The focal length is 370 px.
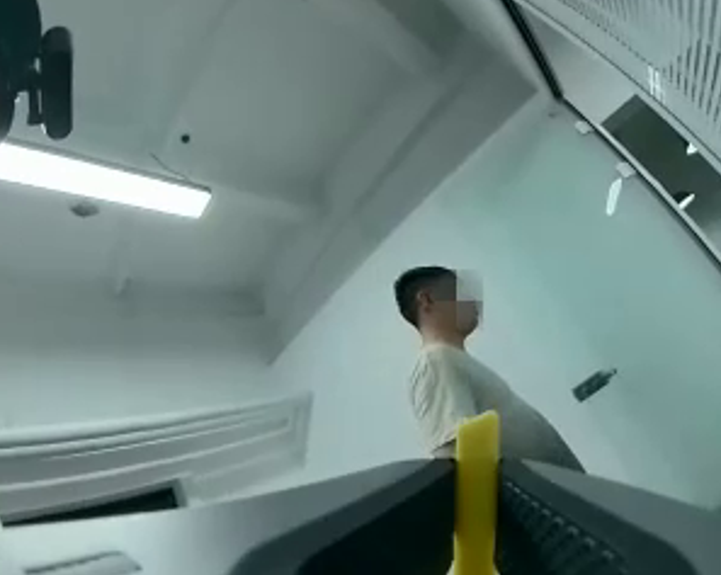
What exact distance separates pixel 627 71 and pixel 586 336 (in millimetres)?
1231

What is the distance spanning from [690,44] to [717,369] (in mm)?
1416

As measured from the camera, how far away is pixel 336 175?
3.031 m

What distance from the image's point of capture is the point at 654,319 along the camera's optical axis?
4.190 feet

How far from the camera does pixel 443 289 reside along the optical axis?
1043mm

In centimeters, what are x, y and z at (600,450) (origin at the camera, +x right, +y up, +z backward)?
(110.5, -81.2, -141.1)

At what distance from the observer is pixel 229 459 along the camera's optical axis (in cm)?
280.7

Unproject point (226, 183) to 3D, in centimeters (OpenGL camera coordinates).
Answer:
(-99.3, 74.4, -269.5)

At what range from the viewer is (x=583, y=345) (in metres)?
1.515

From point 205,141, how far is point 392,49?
1.370 metres

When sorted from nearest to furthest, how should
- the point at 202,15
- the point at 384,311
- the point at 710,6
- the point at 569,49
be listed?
the point at 710,6 → the point at 569,49 → the point at 202,15 → the point at 384,311

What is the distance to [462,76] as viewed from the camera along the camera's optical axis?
229.4cm

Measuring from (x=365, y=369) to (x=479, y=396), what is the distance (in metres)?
1.830

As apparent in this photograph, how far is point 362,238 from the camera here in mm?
2791

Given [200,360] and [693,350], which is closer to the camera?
[693,350]

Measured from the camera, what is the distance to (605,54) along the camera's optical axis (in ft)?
2.397

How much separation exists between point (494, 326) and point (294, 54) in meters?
2.060

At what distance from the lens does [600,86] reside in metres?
1.634

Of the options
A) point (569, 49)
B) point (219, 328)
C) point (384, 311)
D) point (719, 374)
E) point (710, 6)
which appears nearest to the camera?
point (710, 6)

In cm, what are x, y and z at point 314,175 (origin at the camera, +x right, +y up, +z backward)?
(-40.1, 91.2, -304.1)

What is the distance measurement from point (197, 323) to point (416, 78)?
2693 millimetres

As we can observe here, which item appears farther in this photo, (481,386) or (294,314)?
(294,314)
